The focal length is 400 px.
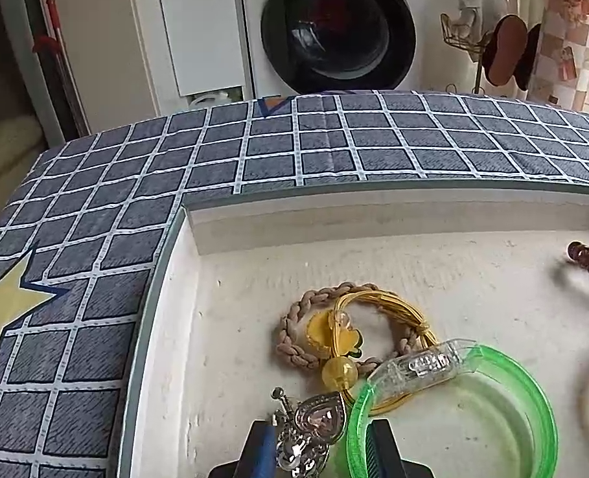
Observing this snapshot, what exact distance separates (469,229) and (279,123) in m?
0.211

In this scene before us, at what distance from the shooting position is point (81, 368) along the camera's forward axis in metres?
0.172

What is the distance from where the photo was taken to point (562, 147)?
316 millimetres

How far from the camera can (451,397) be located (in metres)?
0.138

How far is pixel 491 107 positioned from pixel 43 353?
446 millimetres

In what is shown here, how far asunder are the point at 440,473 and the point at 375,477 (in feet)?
0.151

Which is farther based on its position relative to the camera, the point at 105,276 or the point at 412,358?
the point at 105,276

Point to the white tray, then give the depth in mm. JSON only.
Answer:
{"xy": [161, 341], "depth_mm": 151}

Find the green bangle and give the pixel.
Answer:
[453,431]

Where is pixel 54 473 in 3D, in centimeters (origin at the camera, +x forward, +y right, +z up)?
(12.8, -10.8, -9.3)

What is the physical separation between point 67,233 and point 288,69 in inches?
45.32

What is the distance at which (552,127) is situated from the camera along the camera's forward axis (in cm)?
35.5

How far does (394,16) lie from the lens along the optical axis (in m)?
1.017

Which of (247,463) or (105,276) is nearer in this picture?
(247,463)

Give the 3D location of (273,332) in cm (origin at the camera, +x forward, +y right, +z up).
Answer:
(17.3, -1.0, -4.1)

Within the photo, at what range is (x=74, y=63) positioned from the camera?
2.873ft

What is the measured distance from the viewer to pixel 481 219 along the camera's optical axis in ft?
0.693

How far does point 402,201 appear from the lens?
8.10 inches

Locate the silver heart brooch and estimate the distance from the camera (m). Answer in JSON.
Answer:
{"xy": [308, 437], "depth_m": 0.125}
